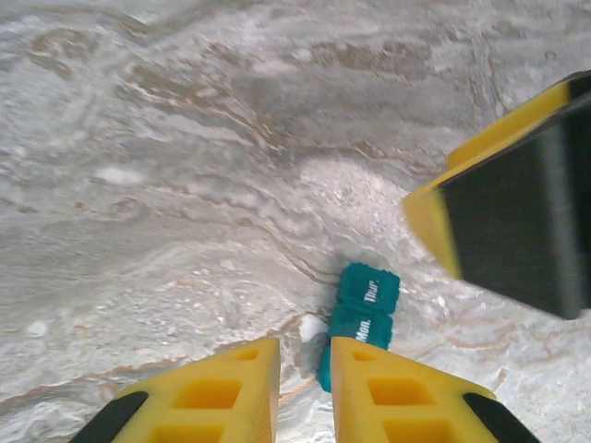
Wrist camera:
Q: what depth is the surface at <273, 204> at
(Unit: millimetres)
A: 281 millimetres
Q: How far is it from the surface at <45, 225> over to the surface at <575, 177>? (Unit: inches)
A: 11.6 inches
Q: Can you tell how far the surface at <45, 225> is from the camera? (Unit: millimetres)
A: 248 millimetres
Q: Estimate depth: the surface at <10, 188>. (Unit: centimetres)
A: 25.1 centimetres
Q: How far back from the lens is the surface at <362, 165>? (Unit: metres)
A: 0.303 metres
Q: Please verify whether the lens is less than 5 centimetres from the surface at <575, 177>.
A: no
